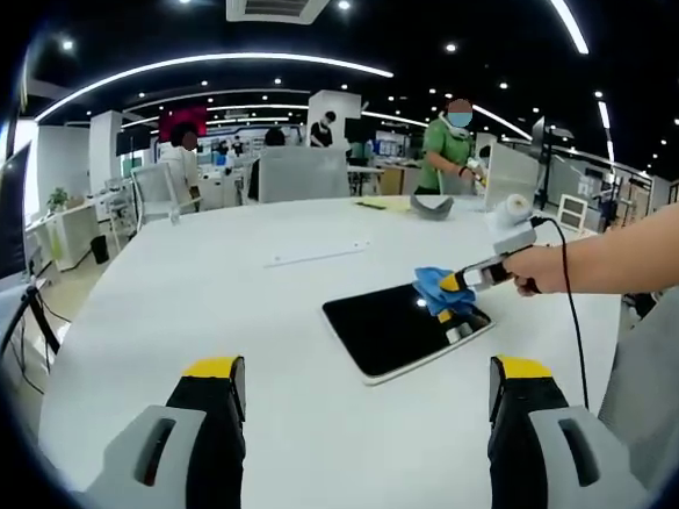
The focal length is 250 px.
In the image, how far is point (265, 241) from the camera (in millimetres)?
629

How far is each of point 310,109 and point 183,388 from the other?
683.8 cm

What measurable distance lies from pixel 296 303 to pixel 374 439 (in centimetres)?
24.5

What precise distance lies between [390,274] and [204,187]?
236.3 cm

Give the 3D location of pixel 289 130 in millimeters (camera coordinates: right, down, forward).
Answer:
(-1377, -3241, 5843)

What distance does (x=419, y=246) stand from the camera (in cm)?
61.6

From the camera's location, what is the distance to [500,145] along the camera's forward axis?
97.3cm

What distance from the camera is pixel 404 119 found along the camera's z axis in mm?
5661

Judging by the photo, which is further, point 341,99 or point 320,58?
point 341,99

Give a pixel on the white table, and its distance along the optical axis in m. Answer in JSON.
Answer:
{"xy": [185, 303], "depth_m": 0.359}

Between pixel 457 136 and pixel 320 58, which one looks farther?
pixel 320 58

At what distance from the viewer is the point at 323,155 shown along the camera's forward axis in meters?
1.164

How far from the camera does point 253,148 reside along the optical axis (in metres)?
5.449

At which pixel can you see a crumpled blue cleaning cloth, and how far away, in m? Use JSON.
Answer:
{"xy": [435, 288], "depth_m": 0.390}

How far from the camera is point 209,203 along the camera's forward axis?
2259mm

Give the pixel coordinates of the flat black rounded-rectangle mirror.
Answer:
[388, 327]

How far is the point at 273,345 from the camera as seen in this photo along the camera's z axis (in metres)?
0.295

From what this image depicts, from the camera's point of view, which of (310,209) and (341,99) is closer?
(310,209)

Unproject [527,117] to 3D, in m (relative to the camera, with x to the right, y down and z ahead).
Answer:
(4.677, -3.493, 4.141)

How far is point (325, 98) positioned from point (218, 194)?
463.4 centimetres
